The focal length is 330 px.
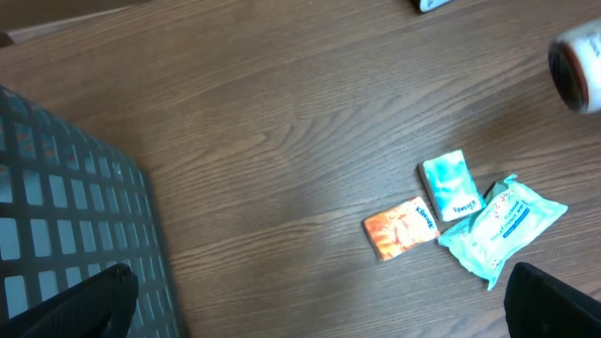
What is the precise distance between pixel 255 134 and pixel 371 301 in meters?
0.258

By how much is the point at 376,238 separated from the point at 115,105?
407 mm

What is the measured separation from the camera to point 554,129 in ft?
1.299

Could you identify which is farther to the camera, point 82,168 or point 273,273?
point 273,273

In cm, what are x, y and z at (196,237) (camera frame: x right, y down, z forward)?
(-13.5, 8.9, 43.3)

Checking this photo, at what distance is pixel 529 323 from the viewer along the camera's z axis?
2.99 inches

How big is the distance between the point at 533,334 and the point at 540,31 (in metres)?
0.484

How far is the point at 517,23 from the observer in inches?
16.66

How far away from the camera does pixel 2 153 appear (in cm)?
21.2

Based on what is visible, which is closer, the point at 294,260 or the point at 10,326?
the point at 10,326

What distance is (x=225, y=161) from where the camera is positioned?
445 millimetres

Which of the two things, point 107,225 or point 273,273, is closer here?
point 107,225

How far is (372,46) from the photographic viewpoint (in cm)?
44.4

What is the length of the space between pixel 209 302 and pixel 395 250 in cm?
23.9

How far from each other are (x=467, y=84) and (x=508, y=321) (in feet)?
1.318

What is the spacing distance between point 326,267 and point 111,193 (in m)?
0.252

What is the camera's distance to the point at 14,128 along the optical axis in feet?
0.751

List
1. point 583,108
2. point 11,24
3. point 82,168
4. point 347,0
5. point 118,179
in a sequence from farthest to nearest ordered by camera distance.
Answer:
point 11,24
point 347,0
point 118,179
point 82,168
point 583,108

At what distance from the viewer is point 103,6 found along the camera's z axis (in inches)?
20.14

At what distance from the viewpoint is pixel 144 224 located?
388mm

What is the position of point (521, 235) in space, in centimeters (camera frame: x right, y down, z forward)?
(24.8, 7.4, 35.9)

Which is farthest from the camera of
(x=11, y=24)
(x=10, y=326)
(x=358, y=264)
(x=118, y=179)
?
(x=11, y=24)

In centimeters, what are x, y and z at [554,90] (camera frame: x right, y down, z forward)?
(32.4, -10.0, 40.3)
